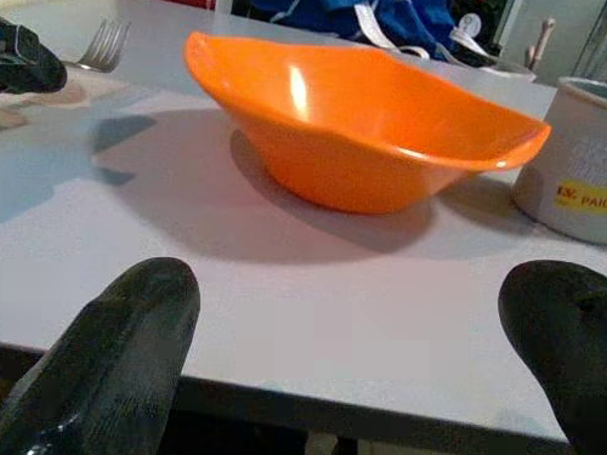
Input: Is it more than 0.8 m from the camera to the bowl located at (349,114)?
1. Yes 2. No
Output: 2. No
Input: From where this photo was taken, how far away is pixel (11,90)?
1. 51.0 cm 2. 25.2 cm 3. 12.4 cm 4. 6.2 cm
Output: 2. 25.2 cm
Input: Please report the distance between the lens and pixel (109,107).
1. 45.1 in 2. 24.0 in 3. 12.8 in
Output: 3. 12.8 in
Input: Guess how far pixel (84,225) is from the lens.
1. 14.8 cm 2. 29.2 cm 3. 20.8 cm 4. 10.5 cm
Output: 3. 20.8 cm
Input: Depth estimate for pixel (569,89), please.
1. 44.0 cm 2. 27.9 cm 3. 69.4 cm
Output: 2. 27.9 cm
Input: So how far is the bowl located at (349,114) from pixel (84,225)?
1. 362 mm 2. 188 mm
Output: 2. 188 mm
